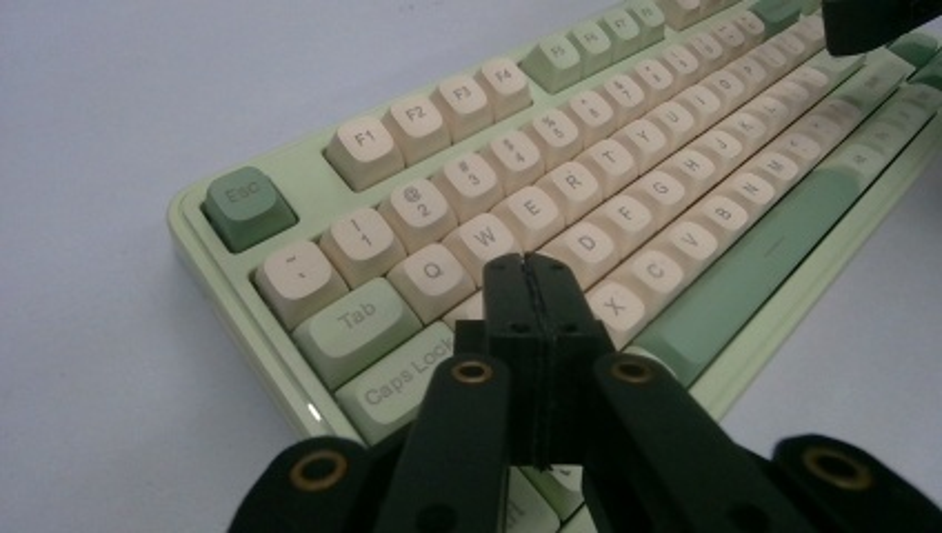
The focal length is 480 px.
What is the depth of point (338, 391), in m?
0.114
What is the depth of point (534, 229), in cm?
14.2
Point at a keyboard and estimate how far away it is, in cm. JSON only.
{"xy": [685, 154], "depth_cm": 17.0}
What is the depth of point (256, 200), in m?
0.127
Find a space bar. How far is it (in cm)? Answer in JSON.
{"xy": [685, 338], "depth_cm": 13.0}
